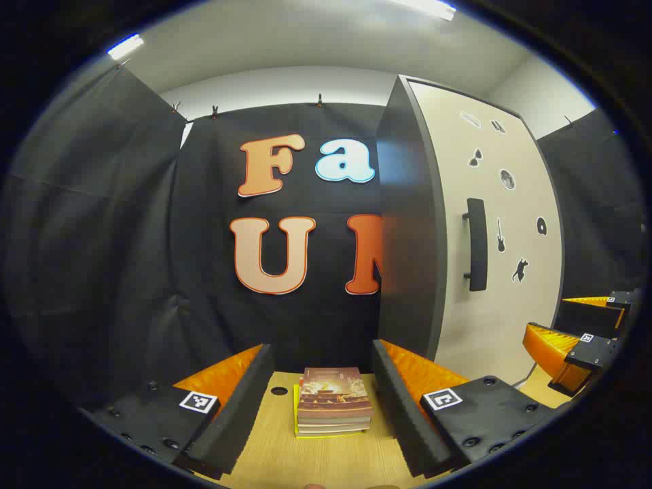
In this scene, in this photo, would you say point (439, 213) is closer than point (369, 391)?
Yes

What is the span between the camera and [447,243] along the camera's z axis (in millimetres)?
304

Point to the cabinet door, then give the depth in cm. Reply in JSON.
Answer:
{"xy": [497, 204], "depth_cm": 29.0}

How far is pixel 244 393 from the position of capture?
0.260 ft

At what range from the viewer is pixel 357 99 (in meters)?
0.913

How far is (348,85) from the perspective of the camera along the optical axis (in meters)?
0.912

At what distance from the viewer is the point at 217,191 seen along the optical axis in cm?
84.2

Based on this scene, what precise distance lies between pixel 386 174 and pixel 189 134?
1.008 metres

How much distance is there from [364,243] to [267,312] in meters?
0.470

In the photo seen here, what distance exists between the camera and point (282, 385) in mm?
651

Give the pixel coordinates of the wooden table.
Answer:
[320,462]

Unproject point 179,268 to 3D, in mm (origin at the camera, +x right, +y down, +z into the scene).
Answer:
(-609, 111, 764)

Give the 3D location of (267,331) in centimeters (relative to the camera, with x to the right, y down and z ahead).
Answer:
(-23.2, 38.8, 78.6)

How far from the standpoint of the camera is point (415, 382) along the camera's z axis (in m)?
0.084

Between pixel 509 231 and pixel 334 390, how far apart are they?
0.594m

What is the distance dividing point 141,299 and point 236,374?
807 millimetres

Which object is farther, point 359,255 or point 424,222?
point 359,255

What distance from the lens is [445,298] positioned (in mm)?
297
